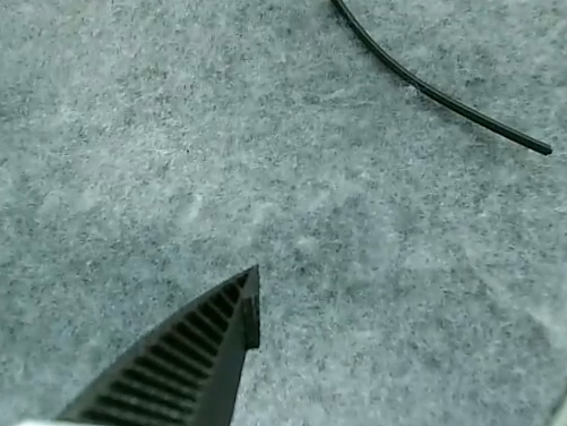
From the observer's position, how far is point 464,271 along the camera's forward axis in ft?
0.549

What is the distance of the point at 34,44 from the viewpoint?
0.659 feet

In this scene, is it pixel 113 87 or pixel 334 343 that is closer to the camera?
pixel 334 343

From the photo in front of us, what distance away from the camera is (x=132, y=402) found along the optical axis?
0.283 feet

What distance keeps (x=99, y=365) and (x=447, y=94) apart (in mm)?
151

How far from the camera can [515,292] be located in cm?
16.5

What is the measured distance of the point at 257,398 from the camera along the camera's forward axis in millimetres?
165

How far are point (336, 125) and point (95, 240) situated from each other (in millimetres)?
94

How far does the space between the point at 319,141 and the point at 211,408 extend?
0.360 feet

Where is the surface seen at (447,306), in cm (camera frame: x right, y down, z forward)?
(5.3, 3.0, 16.6)

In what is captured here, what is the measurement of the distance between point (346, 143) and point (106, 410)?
123 millimetres

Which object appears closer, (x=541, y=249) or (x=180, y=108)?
(x=541, y=249)

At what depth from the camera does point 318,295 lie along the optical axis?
17.0cm

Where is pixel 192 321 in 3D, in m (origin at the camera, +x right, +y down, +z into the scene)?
(-0.019, 0.023, 0.109)

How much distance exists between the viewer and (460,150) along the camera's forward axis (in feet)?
0.576

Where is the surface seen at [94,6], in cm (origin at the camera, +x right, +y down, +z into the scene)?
(-7.4, -8.1, 20.2)

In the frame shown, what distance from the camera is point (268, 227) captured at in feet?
0.576

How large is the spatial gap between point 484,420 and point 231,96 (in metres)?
0.138

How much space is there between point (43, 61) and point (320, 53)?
107 mm

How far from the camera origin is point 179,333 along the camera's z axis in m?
0.103

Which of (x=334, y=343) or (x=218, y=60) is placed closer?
(x=334, y=343)
